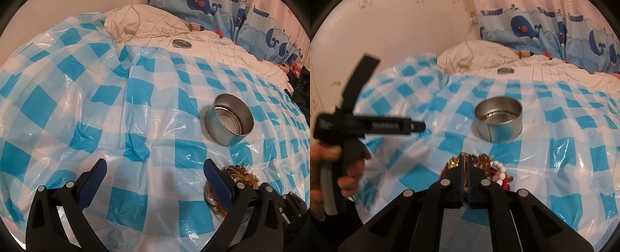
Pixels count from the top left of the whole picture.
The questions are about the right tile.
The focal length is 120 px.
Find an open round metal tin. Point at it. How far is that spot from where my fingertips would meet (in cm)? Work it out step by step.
Where the fingertips would meet: at (466, 163), depth ≈ 12.9 cm
Open round metal tin: at (499, 134), depth ≈ 20.5 cm
Ahead = object depth − fingertip depth = 20.5 − 12.9 = 7.6 cm
Right of the fingertips ≈ 5.8 cm
Down from the fingertips ≈ -3.0 cm
Total distance = √(ahead² + right² + down²) = √(7.6² + 5.8² + (-3.0)²) = 10.0 cm
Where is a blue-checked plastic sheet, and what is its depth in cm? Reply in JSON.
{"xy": [562, 136], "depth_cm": 16.2}
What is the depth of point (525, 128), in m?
0.23
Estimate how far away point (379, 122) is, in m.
0.10
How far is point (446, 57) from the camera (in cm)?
66.9
